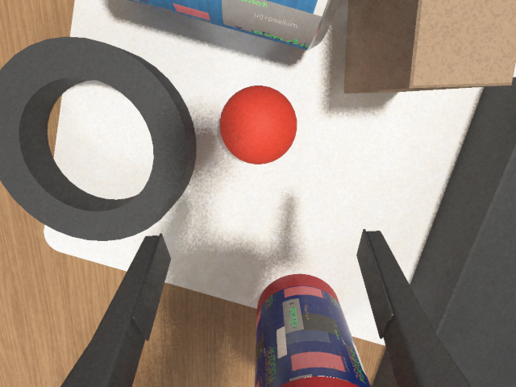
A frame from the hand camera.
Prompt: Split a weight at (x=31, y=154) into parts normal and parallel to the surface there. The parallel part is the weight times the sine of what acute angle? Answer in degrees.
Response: 90°

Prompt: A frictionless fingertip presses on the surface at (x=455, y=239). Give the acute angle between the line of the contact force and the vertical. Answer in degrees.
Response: 90°

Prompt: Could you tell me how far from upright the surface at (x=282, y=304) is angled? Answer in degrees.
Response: 0°

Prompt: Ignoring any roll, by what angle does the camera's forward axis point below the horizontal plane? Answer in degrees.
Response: 73°

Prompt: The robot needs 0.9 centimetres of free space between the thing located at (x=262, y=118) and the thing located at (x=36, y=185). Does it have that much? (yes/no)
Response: yes

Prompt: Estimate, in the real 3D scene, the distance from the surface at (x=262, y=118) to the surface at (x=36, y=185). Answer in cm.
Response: 13.9 centimetres

